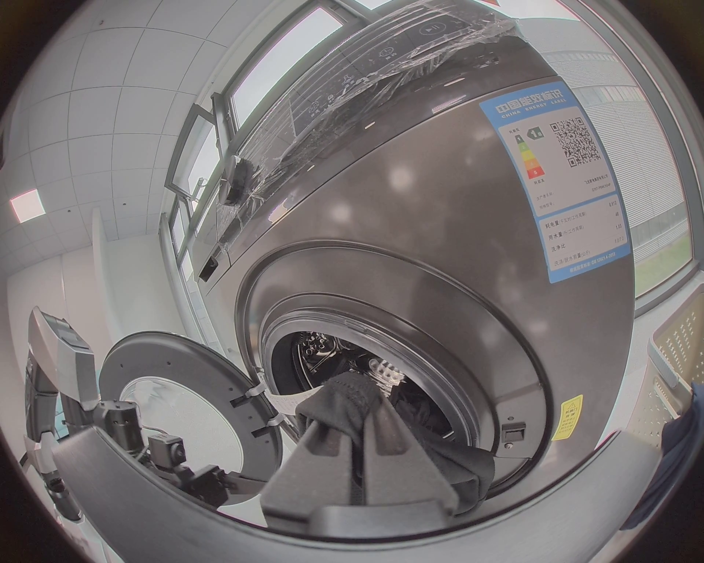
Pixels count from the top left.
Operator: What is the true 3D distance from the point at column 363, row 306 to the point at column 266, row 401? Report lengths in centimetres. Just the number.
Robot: 32.7
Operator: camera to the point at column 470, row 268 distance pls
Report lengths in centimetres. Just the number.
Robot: 9.9
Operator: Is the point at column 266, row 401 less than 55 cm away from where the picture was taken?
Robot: Yes
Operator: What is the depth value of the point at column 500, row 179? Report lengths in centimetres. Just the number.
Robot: 7.7
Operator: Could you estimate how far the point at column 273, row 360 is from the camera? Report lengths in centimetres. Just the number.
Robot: 27.2
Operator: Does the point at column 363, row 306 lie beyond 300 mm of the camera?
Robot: No
